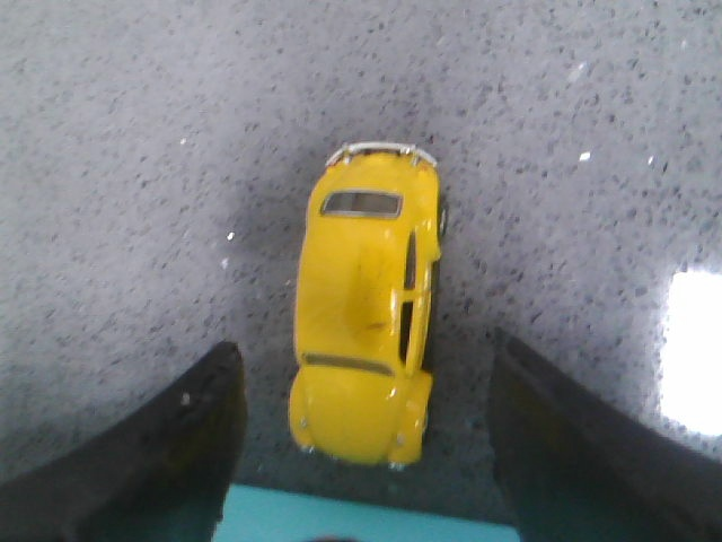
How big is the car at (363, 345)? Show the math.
Physical size ≈ 10.7 cm
Edges: (354, 462), (380, 142)
Size in pixels = sqrt((380 - 354)^2 + (462 - 142)^2) = 321 px
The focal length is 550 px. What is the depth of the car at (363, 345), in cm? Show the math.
Depth = focal length * physical size / size in pixels = 550 * 10.7 / 321 = 18.3 cm
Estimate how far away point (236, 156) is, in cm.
22.1
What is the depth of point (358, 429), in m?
0.175
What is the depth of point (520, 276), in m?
0.189
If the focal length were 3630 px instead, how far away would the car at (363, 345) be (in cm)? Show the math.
Depth = focal length * physical size / size in pixels = 3630 * 10.7 / 321 = 121.0 cm
